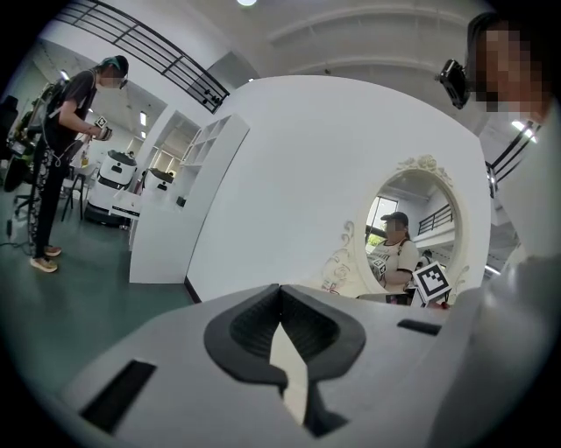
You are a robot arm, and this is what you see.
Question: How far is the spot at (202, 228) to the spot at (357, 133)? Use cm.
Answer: 155 cm

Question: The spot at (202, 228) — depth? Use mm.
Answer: 1244 mm

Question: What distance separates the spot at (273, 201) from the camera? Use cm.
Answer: 87 cm

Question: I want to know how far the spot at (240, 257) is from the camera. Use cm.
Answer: 90 cm

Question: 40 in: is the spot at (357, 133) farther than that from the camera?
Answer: no

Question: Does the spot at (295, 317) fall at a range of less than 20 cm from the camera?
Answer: yes

